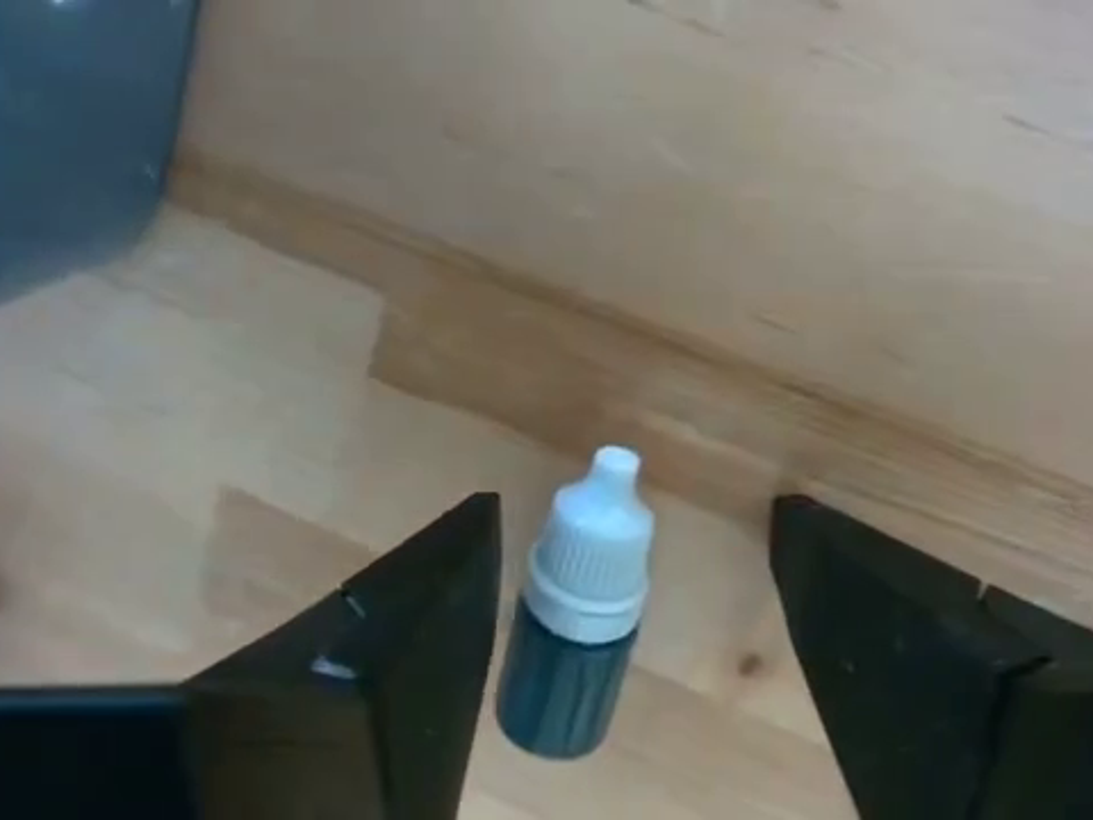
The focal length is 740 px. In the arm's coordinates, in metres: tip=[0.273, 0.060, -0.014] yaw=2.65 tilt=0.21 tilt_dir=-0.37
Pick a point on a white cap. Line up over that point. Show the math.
White cap: at (577, 604)
Going straight down, the gripper lands at: (656, 537)
Offset right in the image ≈ -0.008 m
Offset up in the image ≈ -0.001 m
Image right, in the arm's axes = (cos(yaw), sin(yaw)) = (cos(2.65), sin(2.65)) = (-0.882, 0.472)
Image up, in the arm's axes = (-sin(yaw), cos(yaw)) = (-0.472, -0.882)
Move = offset right · image right + offset up · image up = -0.008 · (-0.882, 0.472) + (-0.001) · (-0.472, -0.882) = (0.008, -0.003) m
New position = tip + move = (0.273, 0.060) + (0.008, -0.003) = (0.281, 0.057) m
Length of the move = √(0.008² + (-0.003)²) = 0.009 m
Lined up already (within 0.02 m)? 0.009 < 0.02, so yes
